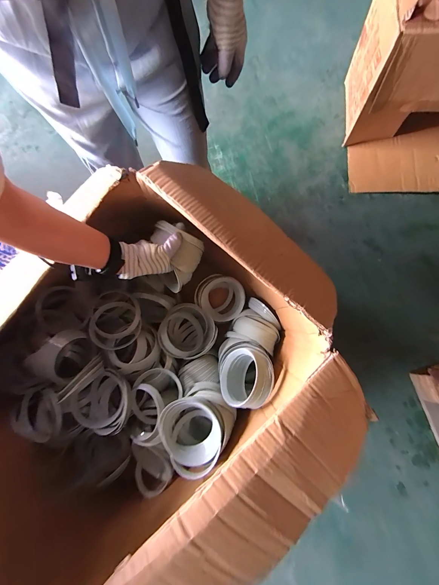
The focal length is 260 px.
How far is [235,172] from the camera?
1.172 m

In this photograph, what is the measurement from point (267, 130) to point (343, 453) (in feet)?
4.234

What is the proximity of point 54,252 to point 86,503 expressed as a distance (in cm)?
57.4

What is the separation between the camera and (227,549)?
1.208 feet

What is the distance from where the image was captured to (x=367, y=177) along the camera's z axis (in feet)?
3.629

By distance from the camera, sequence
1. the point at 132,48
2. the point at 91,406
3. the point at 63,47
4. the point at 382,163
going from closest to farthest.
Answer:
the point at 63,47 < the point at 132,48 < the point at 91,406 < the point at 382,163

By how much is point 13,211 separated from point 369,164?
1298 mm

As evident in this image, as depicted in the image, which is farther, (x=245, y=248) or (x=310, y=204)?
(x=310, y=204)

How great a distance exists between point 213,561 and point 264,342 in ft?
1.221

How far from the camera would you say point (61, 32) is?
1.141ft

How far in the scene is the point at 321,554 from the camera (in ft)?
2.741

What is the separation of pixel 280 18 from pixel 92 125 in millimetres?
1617

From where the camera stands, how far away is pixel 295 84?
1.304 m

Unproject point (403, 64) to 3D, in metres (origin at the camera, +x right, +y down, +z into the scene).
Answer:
(0.583, -0.724, 0.812)

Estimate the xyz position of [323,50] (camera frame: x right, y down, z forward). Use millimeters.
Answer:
(523, -1220, 1291)

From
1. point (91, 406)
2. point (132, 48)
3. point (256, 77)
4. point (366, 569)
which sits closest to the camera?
point (132, 48)

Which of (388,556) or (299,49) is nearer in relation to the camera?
(388,556)

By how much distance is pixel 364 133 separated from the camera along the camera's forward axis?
1.055 metres

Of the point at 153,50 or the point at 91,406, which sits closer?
the point at 153,50

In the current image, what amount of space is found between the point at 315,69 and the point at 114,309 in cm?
153.5

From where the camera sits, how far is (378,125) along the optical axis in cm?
101.0

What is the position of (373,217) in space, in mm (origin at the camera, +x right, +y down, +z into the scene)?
(650, -317, 1079)

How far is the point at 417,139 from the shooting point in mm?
1090
